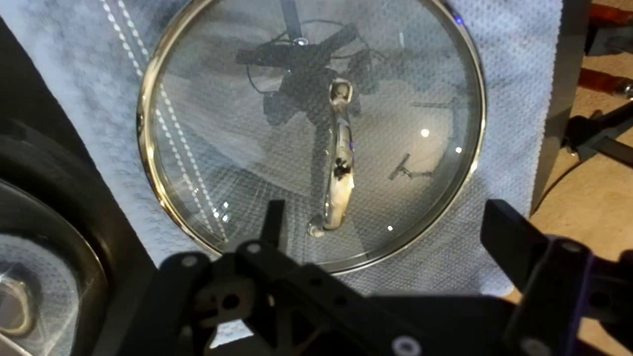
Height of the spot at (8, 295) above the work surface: 33 mm.
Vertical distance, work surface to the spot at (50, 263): 20 mm.
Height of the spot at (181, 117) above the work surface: 0 mm.
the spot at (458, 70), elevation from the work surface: 0 mm.
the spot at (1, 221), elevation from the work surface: 16 mm.
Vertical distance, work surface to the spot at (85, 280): 16 mm.
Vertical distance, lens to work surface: 248 mm.
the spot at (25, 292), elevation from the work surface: 30 mm.
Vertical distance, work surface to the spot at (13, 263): 25 mm.
